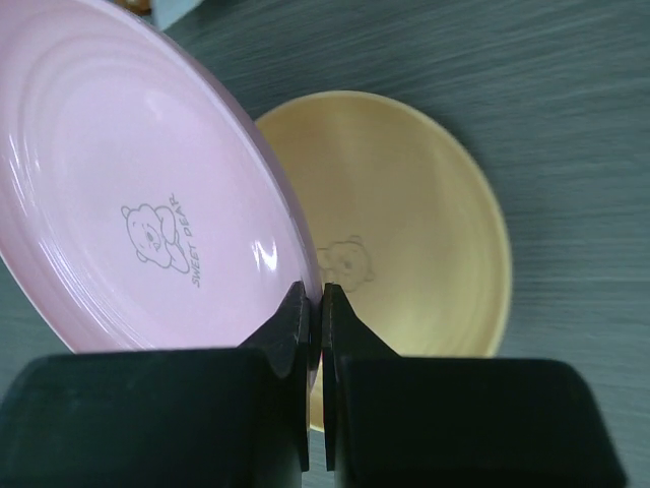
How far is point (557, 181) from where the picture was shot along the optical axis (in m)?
0.192

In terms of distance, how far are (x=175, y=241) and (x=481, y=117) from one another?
0.166 m

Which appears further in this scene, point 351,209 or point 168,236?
point 351,209

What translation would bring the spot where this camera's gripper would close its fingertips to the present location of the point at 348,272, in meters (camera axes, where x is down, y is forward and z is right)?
(-0.001, 0.087, 0.016)

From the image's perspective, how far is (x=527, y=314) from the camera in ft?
0.667

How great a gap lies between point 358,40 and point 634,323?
207 mm

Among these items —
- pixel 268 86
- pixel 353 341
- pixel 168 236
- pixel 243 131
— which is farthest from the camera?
pixel 268 86

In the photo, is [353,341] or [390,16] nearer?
[353,341]

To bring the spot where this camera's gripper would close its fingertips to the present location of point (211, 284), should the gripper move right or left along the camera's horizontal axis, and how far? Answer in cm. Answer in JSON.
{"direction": "left", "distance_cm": 5.1}

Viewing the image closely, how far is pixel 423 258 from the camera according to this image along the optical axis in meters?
0.216

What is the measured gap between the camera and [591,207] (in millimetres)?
186

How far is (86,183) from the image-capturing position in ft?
0.630

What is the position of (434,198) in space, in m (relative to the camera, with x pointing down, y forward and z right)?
(-0.023, 0.208, 0.056)

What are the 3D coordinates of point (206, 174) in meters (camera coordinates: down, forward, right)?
(-0.028, 0.162, -0.049)

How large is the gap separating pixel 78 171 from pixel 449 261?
19.1 centimetres

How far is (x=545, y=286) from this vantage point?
7.80 inches

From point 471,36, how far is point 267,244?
153 mm

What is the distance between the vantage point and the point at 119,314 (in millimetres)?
218

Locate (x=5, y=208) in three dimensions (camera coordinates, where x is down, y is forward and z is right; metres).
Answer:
(-0.018, 0.202, -0.165)

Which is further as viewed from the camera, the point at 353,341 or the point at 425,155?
the point at 425,155

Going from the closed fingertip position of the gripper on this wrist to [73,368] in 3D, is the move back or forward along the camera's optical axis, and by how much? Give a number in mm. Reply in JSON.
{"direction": "back", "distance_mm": 115}

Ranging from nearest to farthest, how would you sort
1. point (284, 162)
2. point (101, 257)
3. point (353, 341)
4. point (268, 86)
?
1. point (353, 341)
2. point (101, 257)
3. point (284, 162)
4. point (268, 86)

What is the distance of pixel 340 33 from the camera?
0.239 meters

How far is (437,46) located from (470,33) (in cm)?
1.8

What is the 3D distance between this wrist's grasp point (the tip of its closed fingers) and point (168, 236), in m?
0.082

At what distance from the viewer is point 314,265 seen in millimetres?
131

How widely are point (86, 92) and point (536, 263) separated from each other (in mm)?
223
